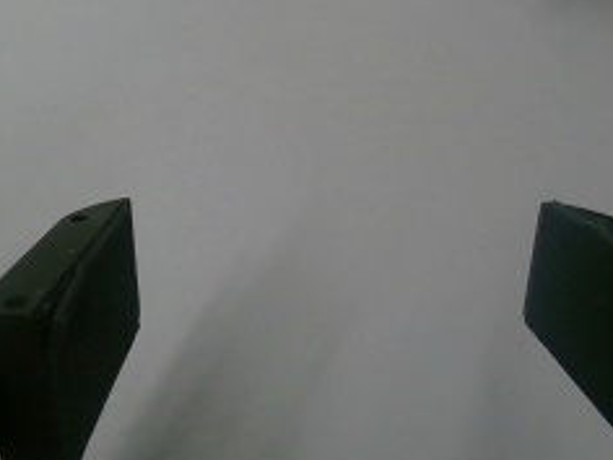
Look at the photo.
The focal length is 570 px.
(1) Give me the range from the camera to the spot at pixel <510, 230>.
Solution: 18.1 centimeters
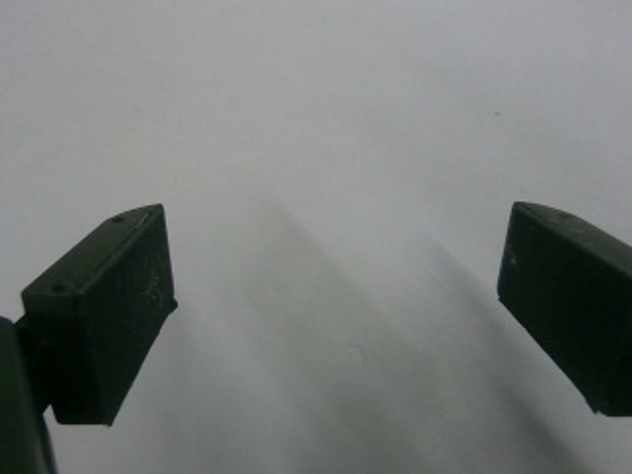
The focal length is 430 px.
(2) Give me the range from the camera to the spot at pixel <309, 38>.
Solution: 16.6 centimeters
